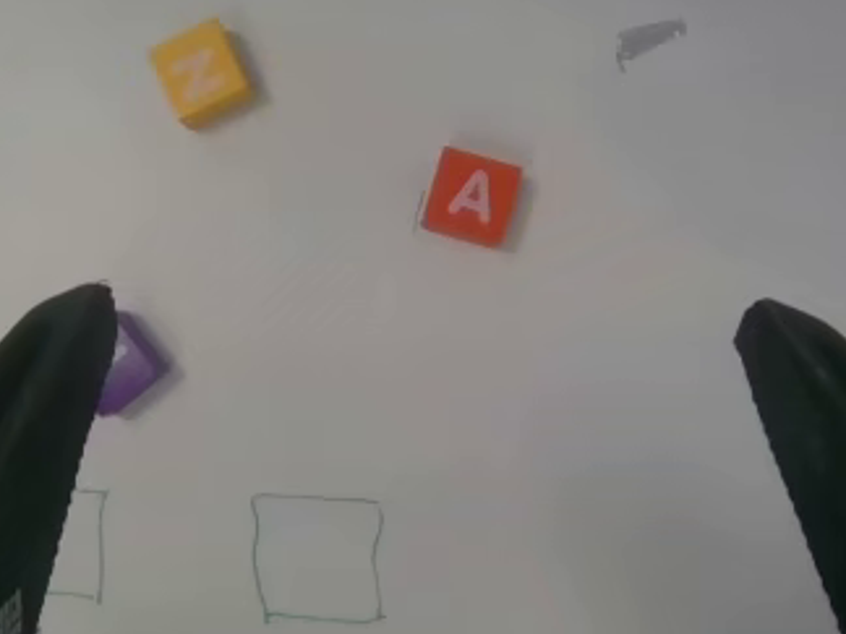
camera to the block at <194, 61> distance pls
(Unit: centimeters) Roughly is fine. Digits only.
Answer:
32
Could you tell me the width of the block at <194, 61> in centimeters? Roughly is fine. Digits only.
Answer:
3
